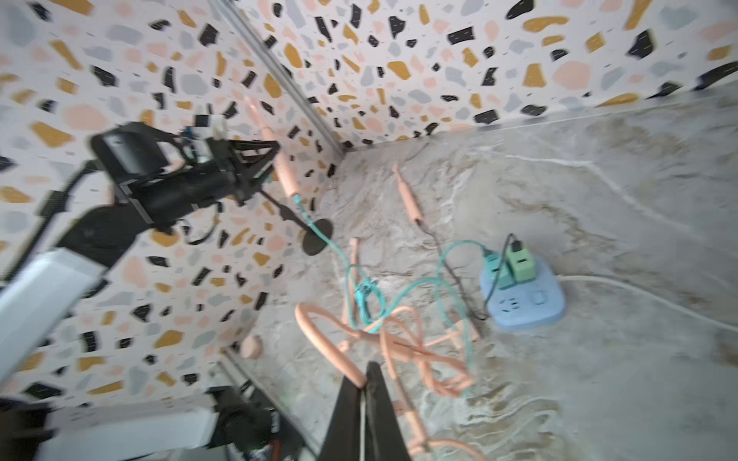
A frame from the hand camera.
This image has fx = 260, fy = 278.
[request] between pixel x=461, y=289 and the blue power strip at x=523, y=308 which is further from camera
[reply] Pixel x=461, y=289.
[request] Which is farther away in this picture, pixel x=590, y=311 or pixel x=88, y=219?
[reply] Pixel x=590, y=311.
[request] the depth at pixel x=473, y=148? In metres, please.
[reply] 0.619 m.
